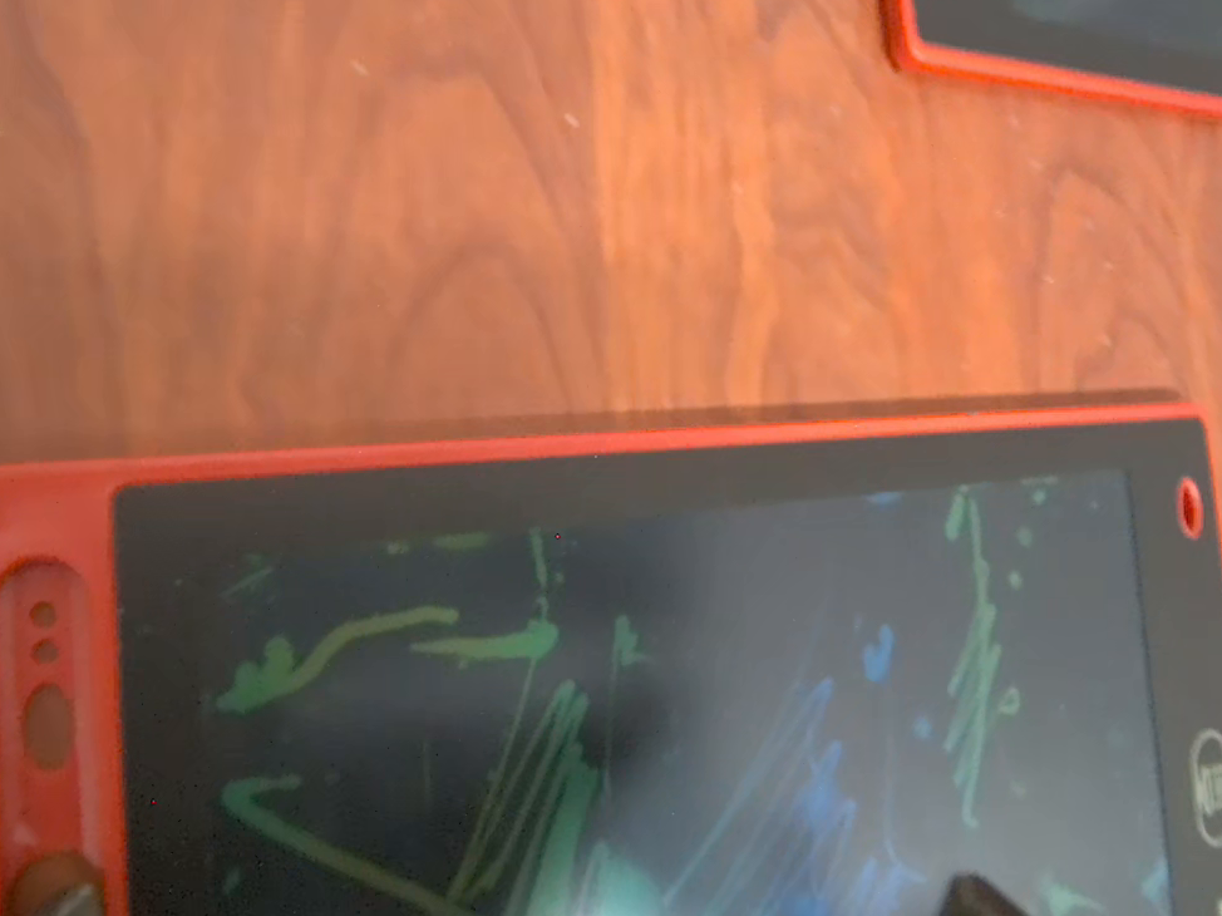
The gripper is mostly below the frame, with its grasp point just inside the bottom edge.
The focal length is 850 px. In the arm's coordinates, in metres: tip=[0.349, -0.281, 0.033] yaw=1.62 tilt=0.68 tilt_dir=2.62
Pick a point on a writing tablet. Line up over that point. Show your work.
Writing tablet: at (525, 756)
Going straight down, the gripper lands at: (495, 873)
Error right in the image ≈ 0.004 m
Error up in the image ≈ 0.013 m
Image right, in the arm's axes = (cos(yaw), sin(yaw)) = (cos(1.62), sin(1.62)) = (-0.049, 0.999)
Image up, in the arm's axes = (-sin(yaw), cos(yaw)) = (-0.999, -0.049)
Move = error right · image right + error up · image up = 0.004 · (-0.049, 0.999) + 0.013 · (-0.999, -0.049) = (-0.013, 0.003) m
Target = tip + move = (0.349, -0.281) + (-0.013, 0.003) = (0.336, -0.278) m
Length of the move = √((-0.013)² + 0.003²) = 0.013 m
Lined up before the move (within 0.02 m)? 0.013 < 0.02, so yes
